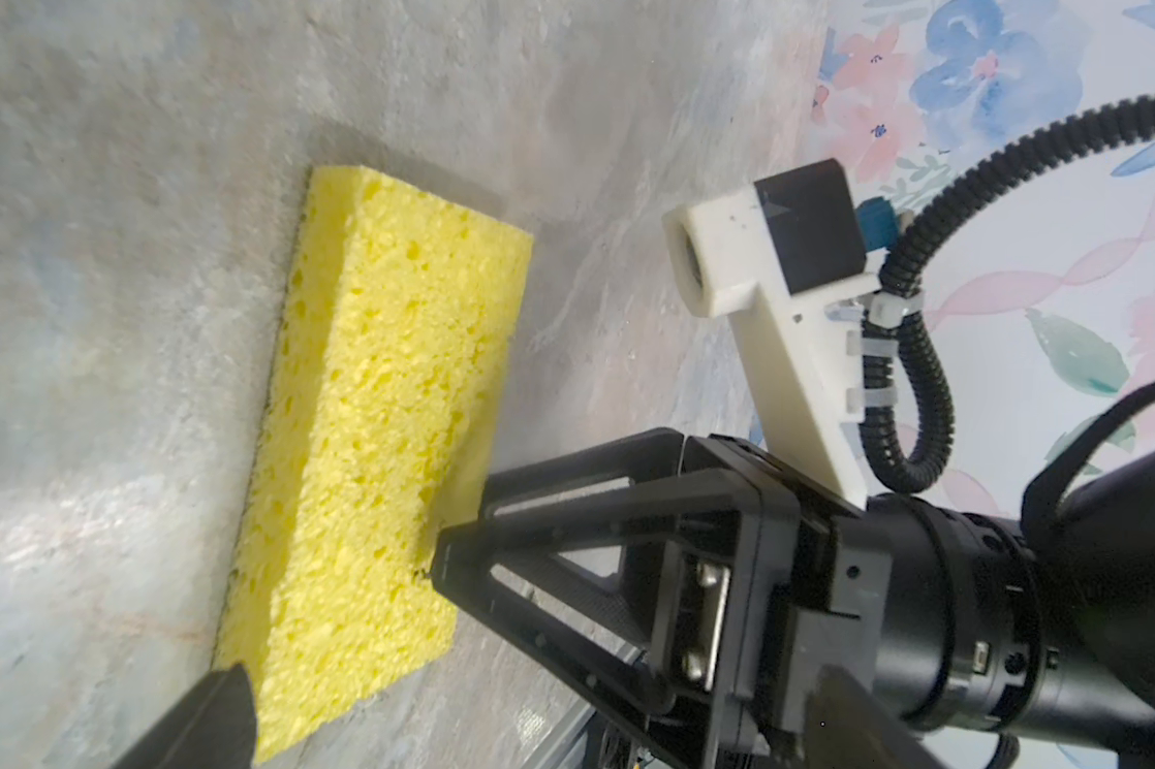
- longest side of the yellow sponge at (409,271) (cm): 12.0
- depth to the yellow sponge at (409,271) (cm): 16.1
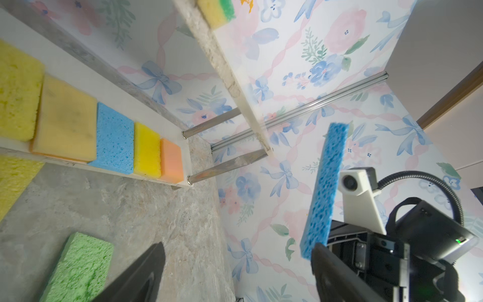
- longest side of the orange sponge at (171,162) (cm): 10.4
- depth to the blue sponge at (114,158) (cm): 31.8
